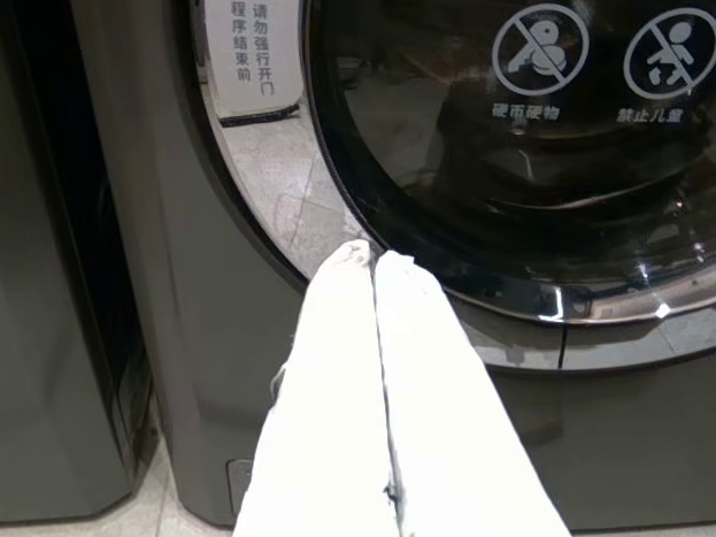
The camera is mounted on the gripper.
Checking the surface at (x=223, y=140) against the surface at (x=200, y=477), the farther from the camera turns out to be the surface at (x=200, y=477).
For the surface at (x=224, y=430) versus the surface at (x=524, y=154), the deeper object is the surface at (x=224, y=430).
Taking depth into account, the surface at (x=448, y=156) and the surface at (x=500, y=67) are 2.5 in apart.
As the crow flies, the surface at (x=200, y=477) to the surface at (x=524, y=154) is 17.4 in.
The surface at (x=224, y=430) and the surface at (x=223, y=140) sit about 12.0 in from each other.
